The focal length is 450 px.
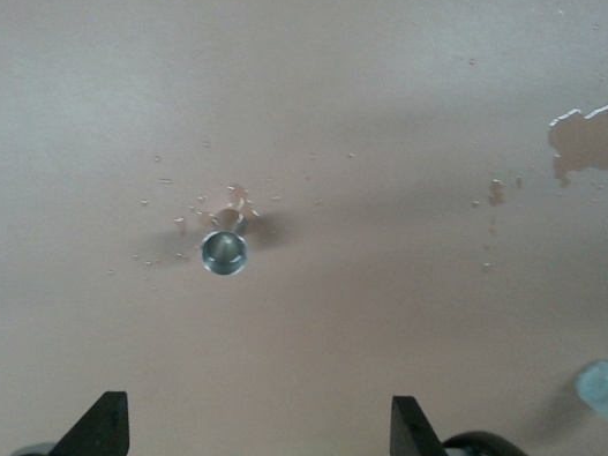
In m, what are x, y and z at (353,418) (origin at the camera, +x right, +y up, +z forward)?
(0.073, -0.283, 0.652)

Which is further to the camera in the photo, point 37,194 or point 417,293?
point 417,293

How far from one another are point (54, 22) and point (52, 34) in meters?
0.012

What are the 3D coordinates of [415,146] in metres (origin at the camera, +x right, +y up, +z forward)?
(0.138, 0.101, 0.563)

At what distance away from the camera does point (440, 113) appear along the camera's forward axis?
0.557 m

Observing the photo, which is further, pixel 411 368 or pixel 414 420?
pixel 411 368

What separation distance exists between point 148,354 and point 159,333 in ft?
0.121

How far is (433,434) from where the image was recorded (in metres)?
0.124

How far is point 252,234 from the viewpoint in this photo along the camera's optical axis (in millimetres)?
565

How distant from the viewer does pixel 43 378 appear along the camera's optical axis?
0.577 metres

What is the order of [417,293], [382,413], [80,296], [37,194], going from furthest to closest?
[382,413], [417,293], [80,296], [37,194]

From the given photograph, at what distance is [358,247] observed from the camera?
0.587 meters

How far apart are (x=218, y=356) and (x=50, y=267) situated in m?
0.244

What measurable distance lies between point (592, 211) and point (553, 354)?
218 mm

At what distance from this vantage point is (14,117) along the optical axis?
497 mm

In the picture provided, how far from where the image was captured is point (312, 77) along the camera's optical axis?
52.8 centimetres

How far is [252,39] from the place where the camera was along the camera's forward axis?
1.671ft

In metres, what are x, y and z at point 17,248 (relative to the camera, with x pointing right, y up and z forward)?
(-0.352, -0.026, 0.532)

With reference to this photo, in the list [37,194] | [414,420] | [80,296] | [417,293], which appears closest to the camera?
[414,420]

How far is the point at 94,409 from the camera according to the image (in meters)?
0.141

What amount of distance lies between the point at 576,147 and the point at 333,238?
1.095 feet

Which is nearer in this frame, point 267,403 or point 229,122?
point 229,122

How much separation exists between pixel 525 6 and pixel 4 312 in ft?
2.420
